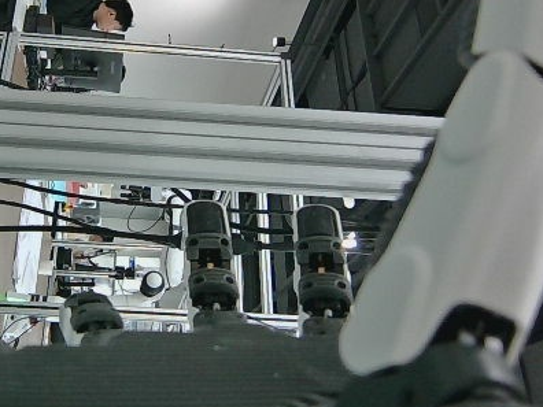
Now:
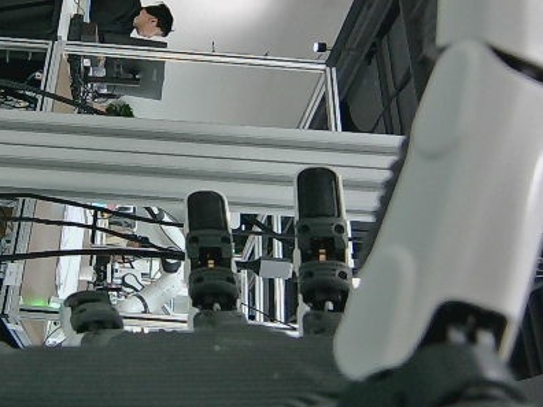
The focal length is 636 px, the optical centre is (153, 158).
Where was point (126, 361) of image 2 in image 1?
on the gripper
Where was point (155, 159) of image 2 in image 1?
[76, 135]
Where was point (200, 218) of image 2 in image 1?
moved
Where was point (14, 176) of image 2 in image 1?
out of view
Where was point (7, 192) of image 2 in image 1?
out of view
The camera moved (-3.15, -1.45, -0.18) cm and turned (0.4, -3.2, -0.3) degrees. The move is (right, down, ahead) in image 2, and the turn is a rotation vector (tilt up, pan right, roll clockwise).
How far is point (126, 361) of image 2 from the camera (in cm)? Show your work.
Match in image 1: it moves with the camera, so can't triangulate
Depth ≈ 15.8 cm
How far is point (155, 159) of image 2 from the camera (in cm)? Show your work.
Match in image 1: (76, 135)
Lens distortion: small
Corrected for the turn = (76, 135) rotated by (-0.4, 3.2, 0.3) degrees = (112, 139)
Disparity in x = 112 − 155 = -43 px
Pixels from centre = 112 − 153 = -41 px
Depth = (focal length × move right − pixels from centre × move ahead) / disparity = (636 × (-3.15) − (-41) × (-0.18)) / (-43) = (-2003.4 − 7.38) / (-43) = -2010.78 / (-43) = 46.8 cm
